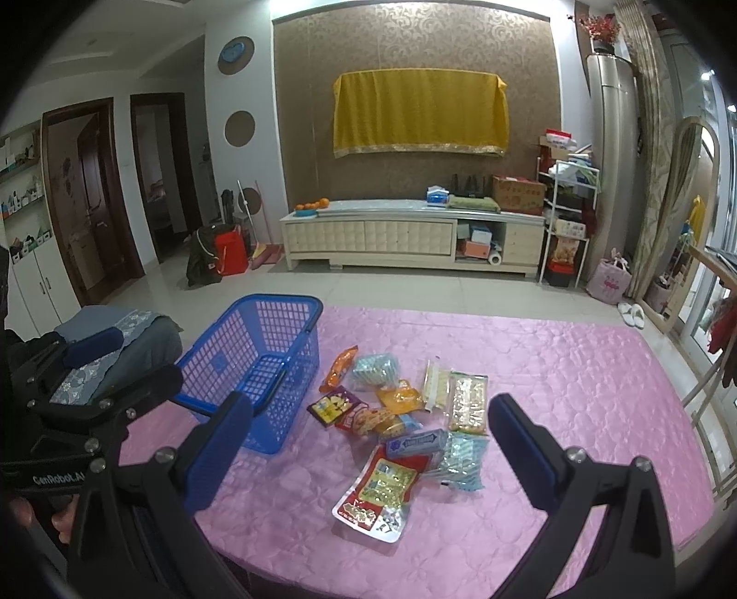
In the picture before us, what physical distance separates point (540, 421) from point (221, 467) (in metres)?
0.454

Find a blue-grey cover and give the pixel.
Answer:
(90, 320)

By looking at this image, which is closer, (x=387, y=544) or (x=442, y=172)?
(x=387, y=544)

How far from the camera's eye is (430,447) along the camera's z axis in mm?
319

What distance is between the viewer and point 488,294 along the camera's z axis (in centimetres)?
152.6

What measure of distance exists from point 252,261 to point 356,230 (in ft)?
2.963

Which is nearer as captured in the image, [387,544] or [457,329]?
[387,544]

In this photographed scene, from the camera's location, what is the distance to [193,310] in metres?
1.596

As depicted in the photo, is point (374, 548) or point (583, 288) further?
point (583, 288)

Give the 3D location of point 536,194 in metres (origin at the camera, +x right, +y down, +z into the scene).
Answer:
(1.027, -0.735, 1.413)

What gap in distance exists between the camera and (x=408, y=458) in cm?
34.6

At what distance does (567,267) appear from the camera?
1.488 m

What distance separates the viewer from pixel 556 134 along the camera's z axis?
1281mm

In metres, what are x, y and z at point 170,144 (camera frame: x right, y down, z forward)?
(-2.587, -2.178, 2.472)

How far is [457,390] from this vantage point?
0.446 metres

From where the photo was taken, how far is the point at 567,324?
1.858 feet

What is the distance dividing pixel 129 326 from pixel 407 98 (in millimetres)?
1896

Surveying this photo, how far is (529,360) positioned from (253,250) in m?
2.150
